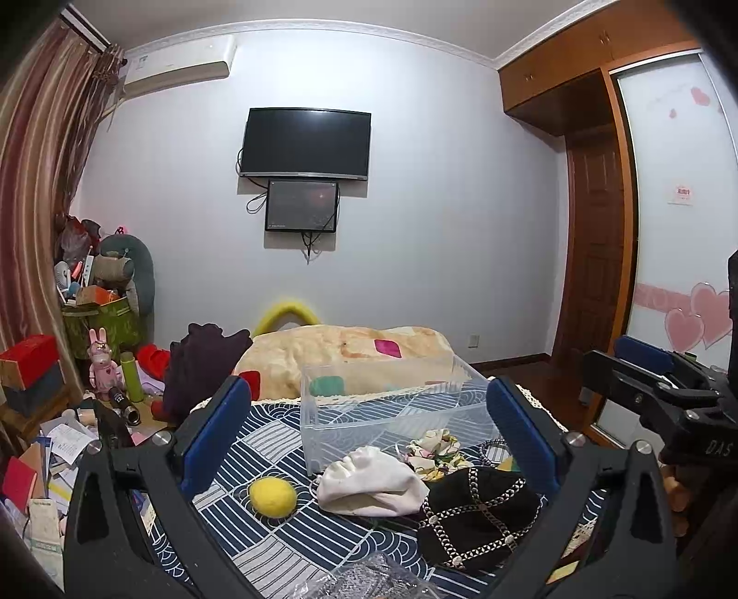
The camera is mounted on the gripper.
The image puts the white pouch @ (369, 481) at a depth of 22.1 cm.
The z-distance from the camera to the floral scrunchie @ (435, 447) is 27.4 cm.
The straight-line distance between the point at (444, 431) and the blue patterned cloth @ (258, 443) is 24.3 cm.
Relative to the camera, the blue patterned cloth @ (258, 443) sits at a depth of 32.6 cm.
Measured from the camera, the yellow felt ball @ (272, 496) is 20.9 cm away.
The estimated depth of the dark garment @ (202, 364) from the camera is 70.1 cm.
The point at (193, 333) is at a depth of 80.7 cm.
